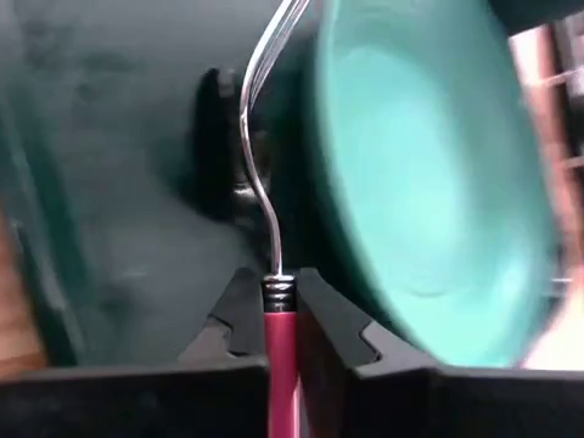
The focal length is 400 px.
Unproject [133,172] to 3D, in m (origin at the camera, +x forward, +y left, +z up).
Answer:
(0.148, 0.062, 0.018)

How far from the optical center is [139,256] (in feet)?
0.48

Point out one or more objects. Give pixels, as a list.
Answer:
- pink-handled fork (279, 347)
- plate (437, 183)

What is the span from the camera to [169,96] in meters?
0.16

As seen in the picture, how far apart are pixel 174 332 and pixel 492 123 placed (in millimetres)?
263

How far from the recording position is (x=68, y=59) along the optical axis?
137 mm

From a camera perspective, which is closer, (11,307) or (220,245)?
(11,307)

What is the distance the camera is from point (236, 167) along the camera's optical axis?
177 mm

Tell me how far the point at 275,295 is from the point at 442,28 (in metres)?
0.24

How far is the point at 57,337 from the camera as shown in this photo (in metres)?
0.11

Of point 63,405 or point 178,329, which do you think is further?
point 178,329

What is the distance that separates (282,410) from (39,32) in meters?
0.15

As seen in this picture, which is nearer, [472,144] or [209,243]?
[209,243]

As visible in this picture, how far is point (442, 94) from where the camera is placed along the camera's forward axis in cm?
27.3

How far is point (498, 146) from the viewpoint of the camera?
29.7 centimetres

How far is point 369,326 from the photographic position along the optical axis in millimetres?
74

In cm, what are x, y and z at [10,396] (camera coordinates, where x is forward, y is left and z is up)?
(3.2, 2.4, -1.5)

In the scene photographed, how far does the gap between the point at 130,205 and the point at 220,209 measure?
0.04 metres
